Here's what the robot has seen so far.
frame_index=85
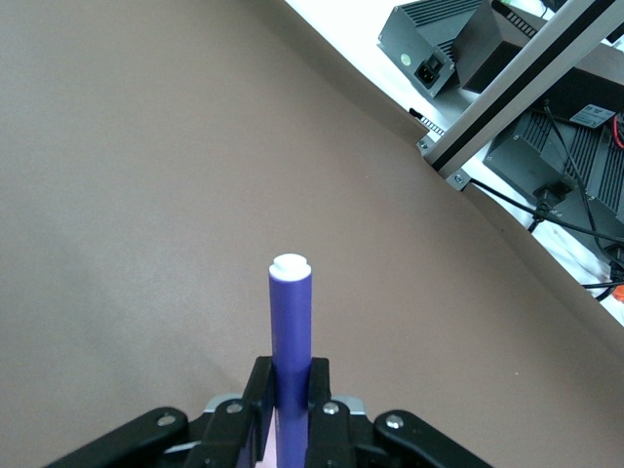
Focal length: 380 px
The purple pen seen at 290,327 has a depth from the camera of 0.138 m.
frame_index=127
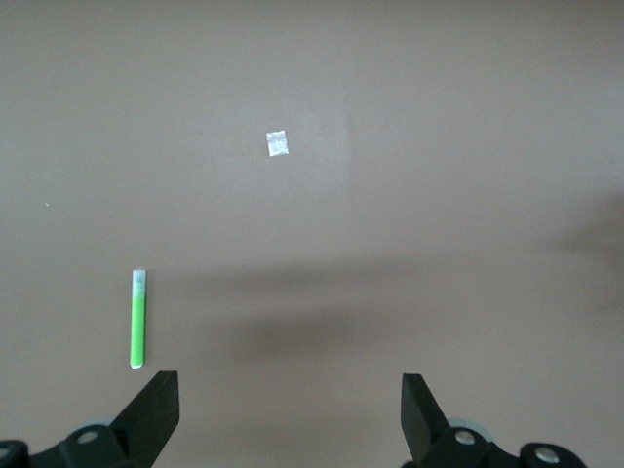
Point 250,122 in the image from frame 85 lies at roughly 0.378 m from the camera.
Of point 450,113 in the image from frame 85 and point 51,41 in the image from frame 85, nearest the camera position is point 51,41 in the image from frame 85.
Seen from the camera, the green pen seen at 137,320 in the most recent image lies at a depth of 0.495 m.
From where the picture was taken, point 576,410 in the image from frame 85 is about 0.355 m away.
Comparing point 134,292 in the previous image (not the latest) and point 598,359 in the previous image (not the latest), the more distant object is point 598,359 in the previous image (not the latest).
